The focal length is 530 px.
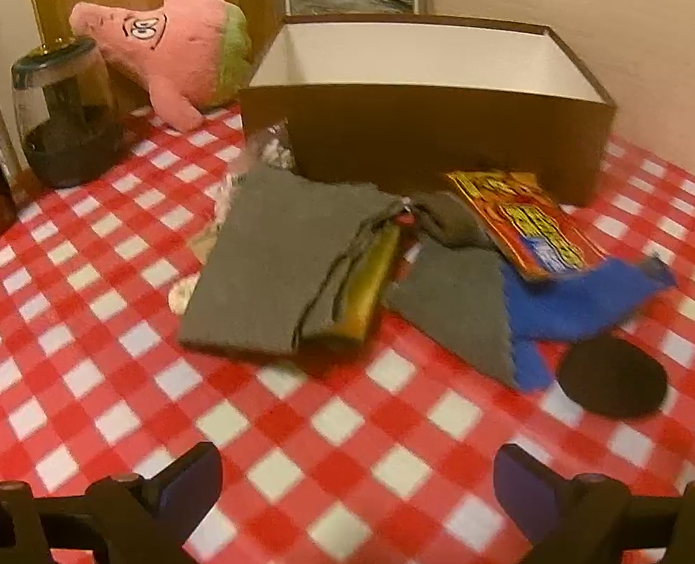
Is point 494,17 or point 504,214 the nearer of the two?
point 504,214

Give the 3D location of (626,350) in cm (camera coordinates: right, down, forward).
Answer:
(20.5, 4.7, 34.7)

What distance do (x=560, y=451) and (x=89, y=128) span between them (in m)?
0.558

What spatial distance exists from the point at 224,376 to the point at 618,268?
29.4 centimetres

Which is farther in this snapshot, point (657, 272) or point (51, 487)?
point (657, 272)

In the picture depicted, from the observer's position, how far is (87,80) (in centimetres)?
50.2

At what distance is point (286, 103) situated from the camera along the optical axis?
0.437 meters

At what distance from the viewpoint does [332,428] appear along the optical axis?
0.324 m

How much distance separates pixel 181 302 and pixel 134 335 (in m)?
0.046

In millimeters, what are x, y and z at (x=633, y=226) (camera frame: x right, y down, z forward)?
(283, -60, 466)

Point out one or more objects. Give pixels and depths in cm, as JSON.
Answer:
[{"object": "yellow block", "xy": [371, 285], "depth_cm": 36.6}, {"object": "gray cloth", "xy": [276, 271], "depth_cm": 35.7}, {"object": "desk", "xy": [92, 369], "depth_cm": 35.9}, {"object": "open brown box", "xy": [445, 123], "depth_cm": 44.0}, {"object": "pink plush toy", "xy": [163, 52], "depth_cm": 56.6}]

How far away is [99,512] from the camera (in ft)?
0.262

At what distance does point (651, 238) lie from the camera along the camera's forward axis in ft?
1.489

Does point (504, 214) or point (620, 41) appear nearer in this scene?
point (504, 214)

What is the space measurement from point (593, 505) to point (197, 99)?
64.4 centimetres

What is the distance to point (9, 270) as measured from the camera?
0.446 m

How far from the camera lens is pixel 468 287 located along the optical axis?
1.236 ft

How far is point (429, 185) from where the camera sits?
1.604 ft
